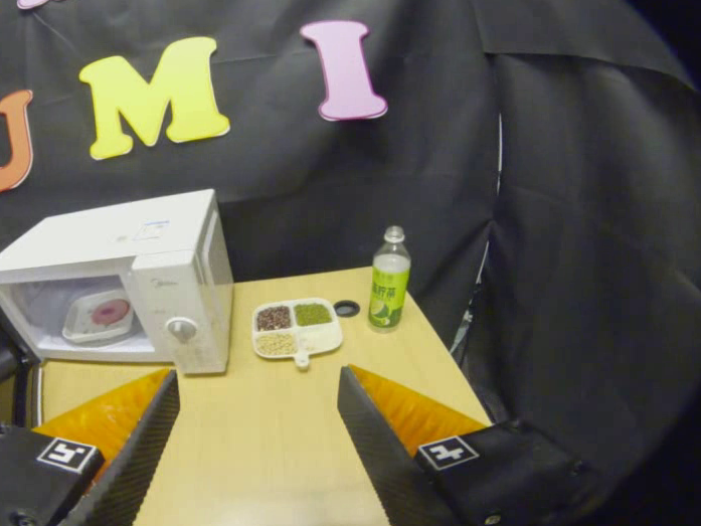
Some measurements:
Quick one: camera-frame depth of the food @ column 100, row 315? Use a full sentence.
Along the camera's viewing axis, the food @ column 100, row 315 is 48.5 centimetres out.

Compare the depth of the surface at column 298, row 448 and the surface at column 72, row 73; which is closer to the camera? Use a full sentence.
Weighing the surface at column 298, row 448 against the surface at column 72, row 73 for camera distance, the nearer is the surface at column 298, row 448.

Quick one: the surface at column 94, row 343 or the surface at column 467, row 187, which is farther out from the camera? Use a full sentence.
Between the surface at column 467, row 187 and the surface at column 94, row 343, the object deeper in the scene is the surface at column 467, row 187.

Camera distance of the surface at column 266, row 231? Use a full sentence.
From the lens, the surface at column 266, row 231 is about 78.3 centimetres away.

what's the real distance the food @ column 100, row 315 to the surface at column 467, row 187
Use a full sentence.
The food @ column 100, row 315 and the surface at column 467, row 187 sit about 98.3 centimetres from each other.

